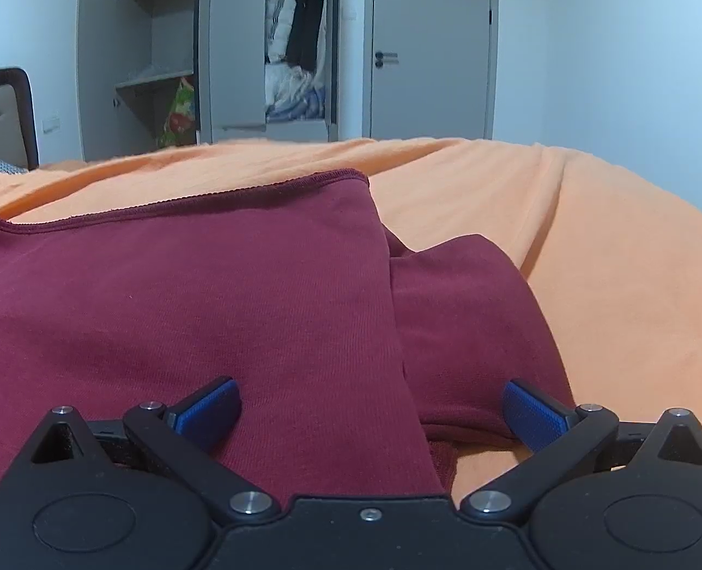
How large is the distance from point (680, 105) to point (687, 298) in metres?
1.544

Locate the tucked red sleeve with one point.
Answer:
(467, 326)

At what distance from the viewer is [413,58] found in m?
2.285

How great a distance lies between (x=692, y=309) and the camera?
219 mm

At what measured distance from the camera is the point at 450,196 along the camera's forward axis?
408mm

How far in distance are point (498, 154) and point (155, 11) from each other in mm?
3302

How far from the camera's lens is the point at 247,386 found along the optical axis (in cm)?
13.3

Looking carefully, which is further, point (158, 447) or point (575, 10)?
point (575, 10)

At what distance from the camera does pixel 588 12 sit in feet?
5.167

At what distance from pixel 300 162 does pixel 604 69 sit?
1.955 metres

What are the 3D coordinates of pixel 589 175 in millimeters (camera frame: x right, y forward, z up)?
(338, 496, 158)

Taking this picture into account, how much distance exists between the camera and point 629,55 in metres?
1.347

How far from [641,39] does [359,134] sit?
1799mm

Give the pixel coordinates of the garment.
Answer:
(176, 315)

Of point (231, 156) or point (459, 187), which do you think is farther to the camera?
point (231, 156)

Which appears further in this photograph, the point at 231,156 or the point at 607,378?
the point at 231,156

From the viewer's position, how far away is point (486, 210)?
1.215 ft

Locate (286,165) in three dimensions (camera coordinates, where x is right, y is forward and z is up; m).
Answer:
(-0.085, 0.517, 0.156)

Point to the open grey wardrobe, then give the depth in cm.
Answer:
[236,53], 223.4 cm

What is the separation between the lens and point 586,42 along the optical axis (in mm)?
1670
